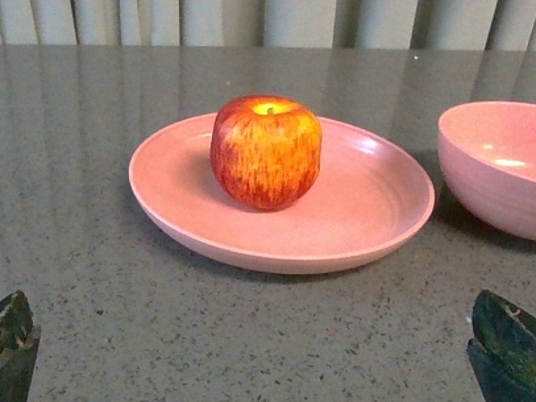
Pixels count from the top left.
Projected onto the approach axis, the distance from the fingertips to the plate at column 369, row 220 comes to 19.7 cm.
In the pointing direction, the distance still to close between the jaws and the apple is 19.8 cm.
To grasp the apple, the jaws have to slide right.
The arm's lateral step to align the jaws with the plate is 10.0 cm to the right.
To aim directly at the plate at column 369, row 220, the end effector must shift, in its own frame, down.
